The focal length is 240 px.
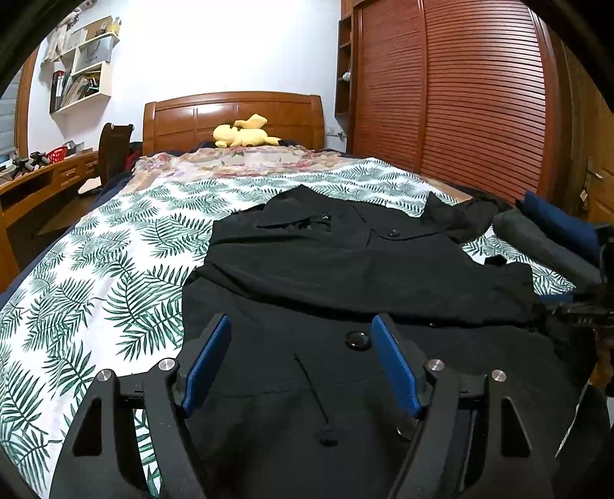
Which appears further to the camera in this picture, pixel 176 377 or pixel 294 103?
pixel 294 103

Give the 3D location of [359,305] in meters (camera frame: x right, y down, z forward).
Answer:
(0.063, 0.051, 0.249)

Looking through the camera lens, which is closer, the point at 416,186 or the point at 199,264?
the point at 199,264

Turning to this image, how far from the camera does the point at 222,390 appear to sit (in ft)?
0.479

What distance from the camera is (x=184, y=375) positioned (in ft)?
0.219

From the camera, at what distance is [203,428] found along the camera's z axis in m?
0.116

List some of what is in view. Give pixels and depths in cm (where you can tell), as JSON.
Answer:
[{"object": "yellow plush toy", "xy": [242, 133], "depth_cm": 142.4}, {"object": "desk", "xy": [35, 184]}, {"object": "button", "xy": [358, 340], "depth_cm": 20.5}, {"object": "black buttoned coat", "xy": [345, 269], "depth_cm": 32.0}, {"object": "wooden headboard", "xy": [230, 115], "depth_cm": 149.2}, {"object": "palm-leaf bedsheet", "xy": [96, 276]}]

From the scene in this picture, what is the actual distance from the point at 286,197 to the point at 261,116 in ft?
4.251

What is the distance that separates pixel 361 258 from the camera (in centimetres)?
34.7

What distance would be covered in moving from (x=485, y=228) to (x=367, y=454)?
0.618 m

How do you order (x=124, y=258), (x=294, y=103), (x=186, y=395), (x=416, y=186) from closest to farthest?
1. (x=186, y=395)
2. (x=124, y=258)
3. (x=416, y=186)
4. (x=294, y=103)

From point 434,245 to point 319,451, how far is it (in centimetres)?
38.1

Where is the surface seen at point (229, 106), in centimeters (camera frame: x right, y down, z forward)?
(-54.1, -114.6, 146.5)

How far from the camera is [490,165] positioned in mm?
663

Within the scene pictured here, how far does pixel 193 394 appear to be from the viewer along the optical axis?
0.063m

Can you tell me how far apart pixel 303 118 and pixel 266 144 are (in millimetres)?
484

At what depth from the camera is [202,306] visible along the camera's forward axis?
233mm

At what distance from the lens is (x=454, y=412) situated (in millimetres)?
47
